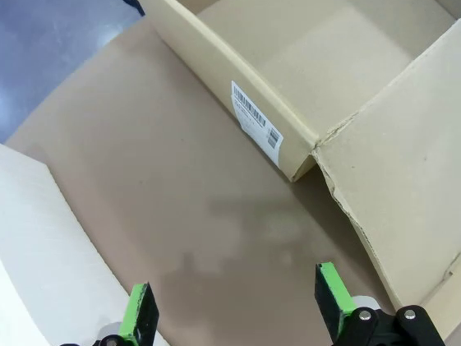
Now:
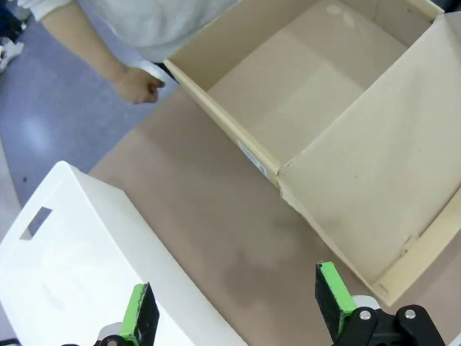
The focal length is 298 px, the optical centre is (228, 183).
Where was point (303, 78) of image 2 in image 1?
[319, 20]
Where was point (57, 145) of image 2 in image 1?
[9, 113]
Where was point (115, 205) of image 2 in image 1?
[23, 188]
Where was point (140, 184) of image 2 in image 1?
[70, 156]
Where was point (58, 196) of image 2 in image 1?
out of view
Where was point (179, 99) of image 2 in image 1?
[136, 37]
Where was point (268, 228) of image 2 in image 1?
[259, 236]
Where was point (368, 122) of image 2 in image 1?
[450, 77]
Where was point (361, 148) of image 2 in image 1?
[440, 118]
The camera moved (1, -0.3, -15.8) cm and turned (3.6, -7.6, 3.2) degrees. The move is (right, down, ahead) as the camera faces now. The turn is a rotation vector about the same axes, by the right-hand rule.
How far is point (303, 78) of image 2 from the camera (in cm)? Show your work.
In image 1: (319, 20)
Lens distortion: too large to triangulate
Depth by eye: about 43.5 cm
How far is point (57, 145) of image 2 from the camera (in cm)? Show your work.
In image 1: (9, 113)
Lens distortion: too large to triangulate
Depth by eye: about 182.0 cm
